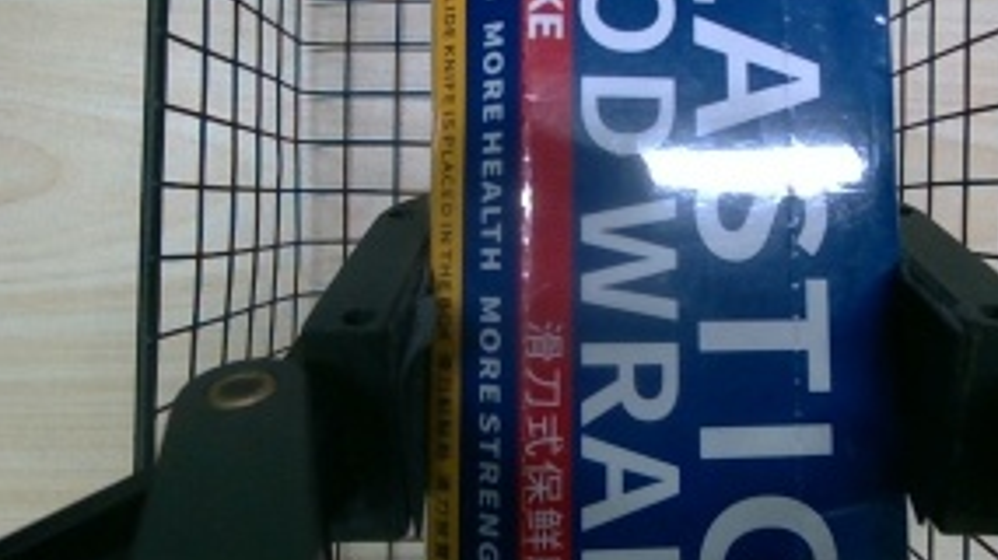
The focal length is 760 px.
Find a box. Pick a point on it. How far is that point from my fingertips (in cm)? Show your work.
Where the fingertips would meet: at (636, 250), depth ≈ 11.4 cm
Box: at (667, 484), depth ≈ 6.6 cm
Ahead = object depth − fingertip depth = 6.6 − 11.4 = -4.8 cm
Right of the fingertips ≈ -0.1 cm
Down from the fingertips ≈ 1.7 cm
Total distance = √(ahead² + right² + down²) = √((-4.8)² + (-0.1)² + 1.7²) = 5.1 cm
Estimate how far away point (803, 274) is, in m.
0.069
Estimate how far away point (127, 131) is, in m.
0.201
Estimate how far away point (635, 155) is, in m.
0.068
